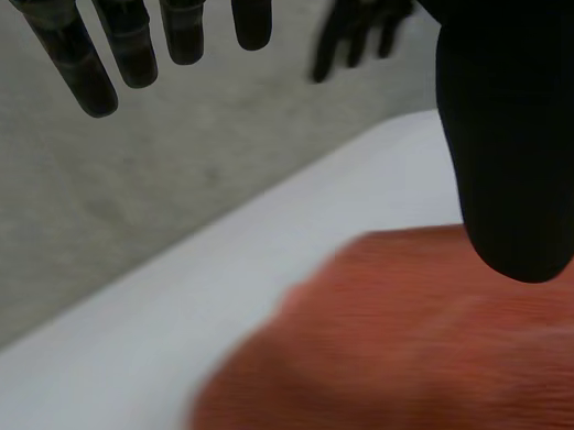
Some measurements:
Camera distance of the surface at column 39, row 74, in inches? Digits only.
22.2
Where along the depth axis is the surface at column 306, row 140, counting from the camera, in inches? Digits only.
32.8
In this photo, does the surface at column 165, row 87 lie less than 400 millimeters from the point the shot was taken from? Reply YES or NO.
NO
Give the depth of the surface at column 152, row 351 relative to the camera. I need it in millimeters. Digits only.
378
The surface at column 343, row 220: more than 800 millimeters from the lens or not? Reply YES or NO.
NO
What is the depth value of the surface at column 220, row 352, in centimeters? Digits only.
33.5
